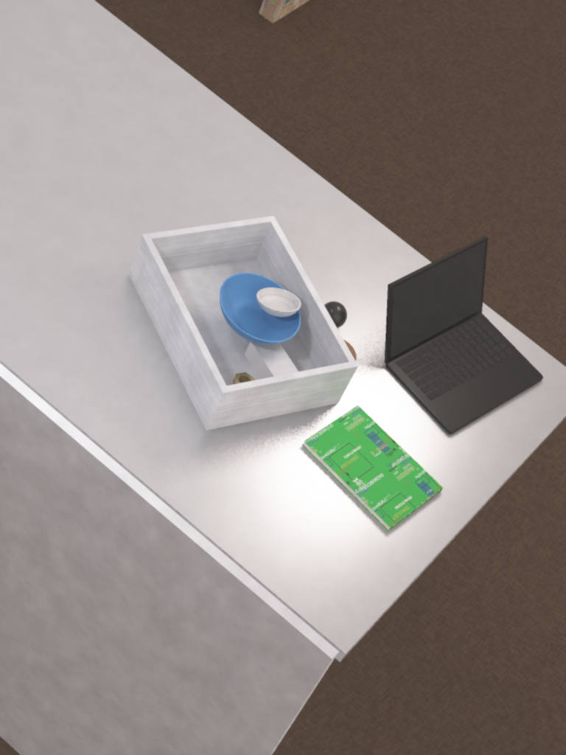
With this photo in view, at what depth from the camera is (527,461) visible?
456.0 cm

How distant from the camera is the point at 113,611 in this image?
3.089m

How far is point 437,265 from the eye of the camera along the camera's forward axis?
11.408 feet

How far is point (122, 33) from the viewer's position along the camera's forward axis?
3898 mm

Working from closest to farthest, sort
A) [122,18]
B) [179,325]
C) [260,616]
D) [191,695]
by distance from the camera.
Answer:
[260,616] → [191,695] → [179,325] → [122,18]

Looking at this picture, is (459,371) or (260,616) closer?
(260,616)

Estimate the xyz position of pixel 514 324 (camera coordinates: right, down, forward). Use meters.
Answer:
(0.664, -0.151, 4.873)

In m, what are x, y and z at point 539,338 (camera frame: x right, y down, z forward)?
(0.733, -0.111, 4.867)

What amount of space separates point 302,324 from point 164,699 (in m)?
0.807

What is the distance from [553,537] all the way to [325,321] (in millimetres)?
1336

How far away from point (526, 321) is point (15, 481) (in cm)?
221.2

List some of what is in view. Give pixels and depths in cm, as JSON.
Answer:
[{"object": "bowl", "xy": [250, 312], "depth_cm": 340.6}, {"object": "laptop", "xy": [452, 341], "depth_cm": 358.2}]

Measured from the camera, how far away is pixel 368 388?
3446 mm

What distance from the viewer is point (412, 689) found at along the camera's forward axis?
4005 mm

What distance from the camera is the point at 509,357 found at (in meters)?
3.606

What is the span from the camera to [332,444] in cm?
331.1

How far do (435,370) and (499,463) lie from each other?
24.0 centimetres
